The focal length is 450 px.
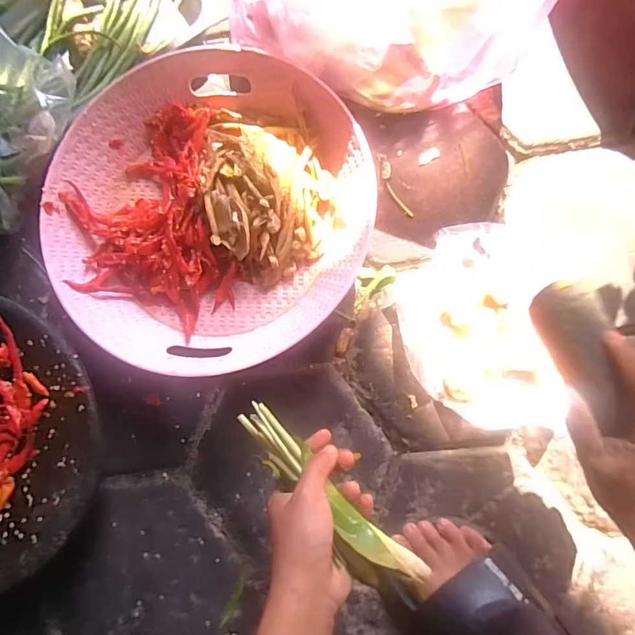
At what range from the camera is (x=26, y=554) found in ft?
1.433

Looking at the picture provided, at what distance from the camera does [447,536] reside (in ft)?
1.431

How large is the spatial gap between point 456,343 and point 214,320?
262 millimetres

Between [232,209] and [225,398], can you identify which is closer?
[232,209]

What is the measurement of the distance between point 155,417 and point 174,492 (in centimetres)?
8.4

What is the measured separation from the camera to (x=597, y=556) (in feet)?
1.477

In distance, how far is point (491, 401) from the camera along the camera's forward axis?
0.467 m

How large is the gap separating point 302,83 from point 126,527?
0.507 m

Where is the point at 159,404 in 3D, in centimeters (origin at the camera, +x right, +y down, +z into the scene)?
(-17.4, 9.5, 49.8)

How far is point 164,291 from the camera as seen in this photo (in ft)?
1.629

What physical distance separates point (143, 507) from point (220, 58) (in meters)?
0.485

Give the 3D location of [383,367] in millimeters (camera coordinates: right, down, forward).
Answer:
(73, 54, 494)

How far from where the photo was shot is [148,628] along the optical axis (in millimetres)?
475

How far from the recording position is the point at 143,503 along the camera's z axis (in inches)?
19.12

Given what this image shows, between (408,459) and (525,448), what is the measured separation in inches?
4.92

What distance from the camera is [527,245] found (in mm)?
476

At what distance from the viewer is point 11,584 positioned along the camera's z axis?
0.440 m

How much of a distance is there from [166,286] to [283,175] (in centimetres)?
17.5

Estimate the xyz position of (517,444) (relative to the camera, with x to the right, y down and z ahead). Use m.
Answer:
(0.214, 0.136, 0.484)
